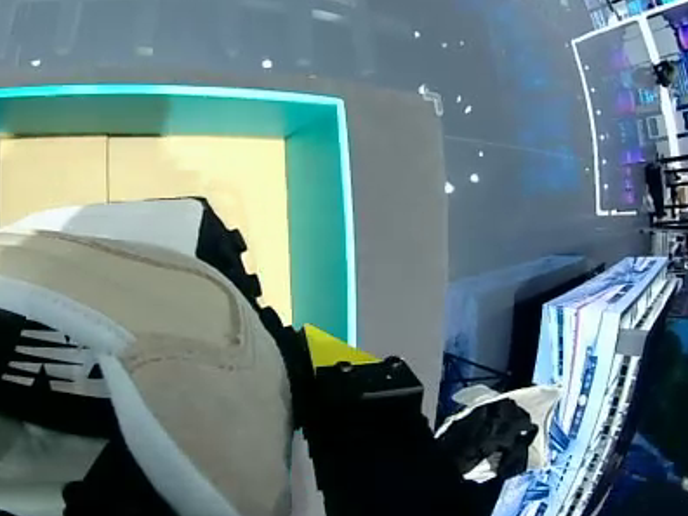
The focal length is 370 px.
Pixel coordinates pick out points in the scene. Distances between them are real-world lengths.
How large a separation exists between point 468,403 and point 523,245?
1003 millimetres

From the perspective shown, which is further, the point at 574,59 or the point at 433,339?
the point at 574,59

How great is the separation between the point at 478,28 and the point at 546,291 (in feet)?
5.069

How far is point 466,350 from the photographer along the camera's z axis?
1.680m

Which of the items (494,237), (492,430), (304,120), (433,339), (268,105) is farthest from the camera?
(494,237)

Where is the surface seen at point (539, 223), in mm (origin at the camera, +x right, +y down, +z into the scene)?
(1153, -151, 1937)

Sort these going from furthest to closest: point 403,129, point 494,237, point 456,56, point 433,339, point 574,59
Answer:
point 574,59 → point 494,237 → point 456,56 → point 433,339 → point 403,129

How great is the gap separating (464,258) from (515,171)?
602mm

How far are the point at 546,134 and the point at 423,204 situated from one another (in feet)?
6.062

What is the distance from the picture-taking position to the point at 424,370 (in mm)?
594

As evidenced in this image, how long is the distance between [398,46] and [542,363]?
1.745m

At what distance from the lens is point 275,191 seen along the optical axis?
42.9cm

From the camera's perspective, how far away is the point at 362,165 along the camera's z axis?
0.497 m

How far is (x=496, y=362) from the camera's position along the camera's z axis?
6.030 feet

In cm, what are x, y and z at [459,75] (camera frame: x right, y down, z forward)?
(54.2, -76.6, 142.8)

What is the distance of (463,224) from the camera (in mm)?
1557

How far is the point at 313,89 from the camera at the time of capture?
0.452 m

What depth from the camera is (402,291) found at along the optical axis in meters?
0.549

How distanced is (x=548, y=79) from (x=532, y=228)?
993mm

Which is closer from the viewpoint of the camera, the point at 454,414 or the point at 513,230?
the point at 454,414

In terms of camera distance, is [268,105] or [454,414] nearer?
[268,105]

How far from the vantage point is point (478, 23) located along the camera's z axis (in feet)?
4.968

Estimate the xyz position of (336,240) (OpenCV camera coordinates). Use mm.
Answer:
(-7, -16, 346)
